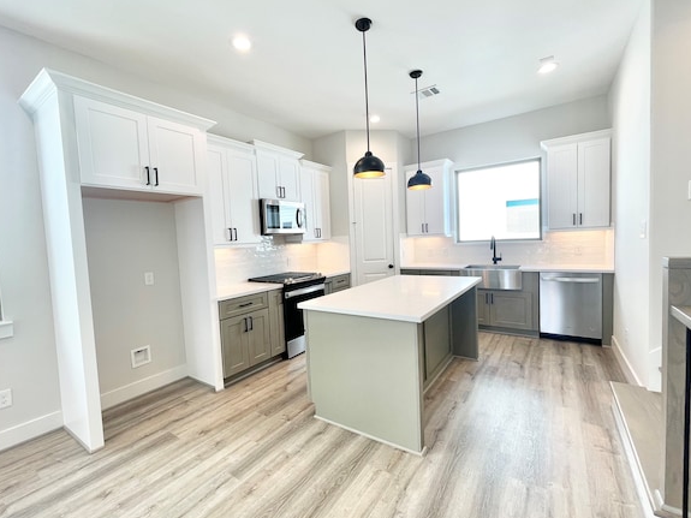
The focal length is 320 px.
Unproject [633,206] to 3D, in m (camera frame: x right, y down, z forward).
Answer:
(2.41, -0.45, 2.80)

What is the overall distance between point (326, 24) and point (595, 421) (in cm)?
354

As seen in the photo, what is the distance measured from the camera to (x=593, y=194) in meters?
3.99

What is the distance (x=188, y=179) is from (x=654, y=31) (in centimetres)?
363

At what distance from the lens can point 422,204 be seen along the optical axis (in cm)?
505

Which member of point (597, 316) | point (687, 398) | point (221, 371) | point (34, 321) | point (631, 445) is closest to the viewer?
point (687, 398)

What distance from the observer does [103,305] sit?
8.97 feet

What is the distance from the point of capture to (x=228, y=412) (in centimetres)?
266

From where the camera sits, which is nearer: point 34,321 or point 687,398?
point 687,398

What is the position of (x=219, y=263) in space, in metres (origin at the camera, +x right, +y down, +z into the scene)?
(-1.49, 0.05, 3.70)

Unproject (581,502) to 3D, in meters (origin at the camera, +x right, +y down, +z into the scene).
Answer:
(1.20, 1.25, 1.70)

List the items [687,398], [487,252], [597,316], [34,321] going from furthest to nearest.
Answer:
[487,252] → [597,316] → [34,321] → [687,398]

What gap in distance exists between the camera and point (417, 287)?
9.69ft

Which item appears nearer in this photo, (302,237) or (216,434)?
(216,434)

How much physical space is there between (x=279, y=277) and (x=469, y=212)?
3140 millimetres

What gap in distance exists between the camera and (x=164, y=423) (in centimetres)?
251

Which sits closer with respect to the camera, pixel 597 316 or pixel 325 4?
pixel 325 4

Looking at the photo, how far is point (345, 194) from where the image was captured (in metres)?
4.92

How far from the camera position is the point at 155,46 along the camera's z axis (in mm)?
2517

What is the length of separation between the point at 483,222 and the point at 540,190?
0.84 meters

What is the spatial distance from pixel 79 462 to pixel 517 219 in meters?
5.43

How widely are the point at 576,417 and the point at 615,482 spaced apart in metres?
0.66

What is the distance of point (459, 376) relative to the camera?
3.22 meters
